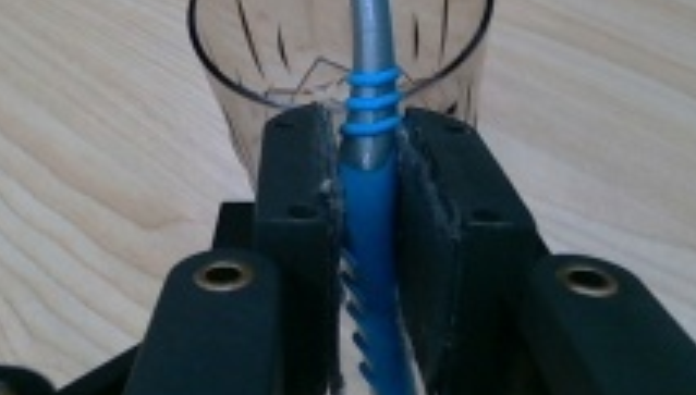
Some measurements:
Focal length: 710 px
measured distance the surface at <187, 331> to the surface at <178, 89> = 25cm
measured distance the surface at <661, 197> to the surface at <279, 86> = 14cm
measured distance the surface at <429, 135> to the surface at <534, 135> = 18cm
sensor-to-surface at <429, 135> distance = 10cm
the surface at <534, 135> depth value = 27cm
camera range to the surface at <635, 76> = 28cm
